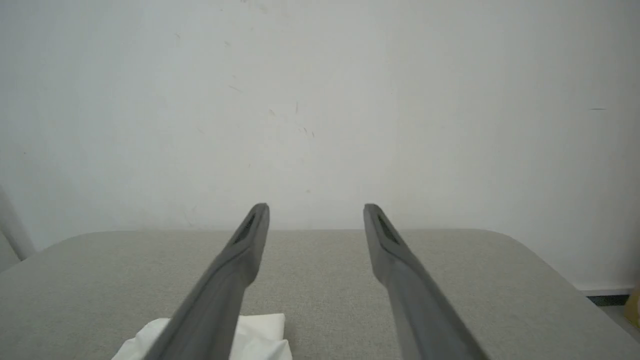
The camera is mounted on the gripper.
Query: Report the point-to-point distance between the spot at (565,128) and the spot at (448,189). Measure in cm. No need to be exact. Leave out the unit.
Result: 28
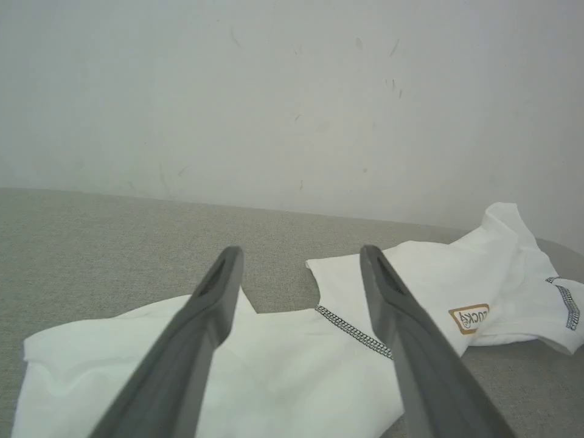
Query: Report the point-to-point distance between the spot at (240,412) and the garment at (289,365). Measure in cm. No need to be exact. Leave out the unit.
Result: 4
